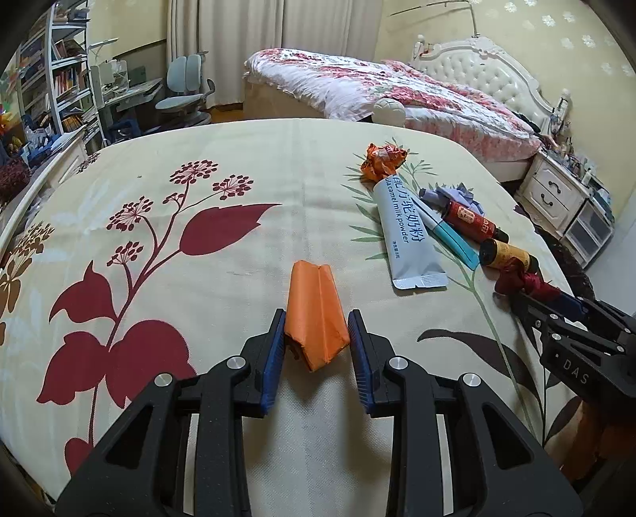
[request] Which side of the image centre is crowded by the red bottle at (469, 223), left or right?
(A) left
(B) right
[reply] (B)
[request] If this photo were placed immediately to the right of another photo, would the red bottle at (469, 223) be closer to the join than to this photo's outer edge?
(A) yes
(B) no
[reply] (B)
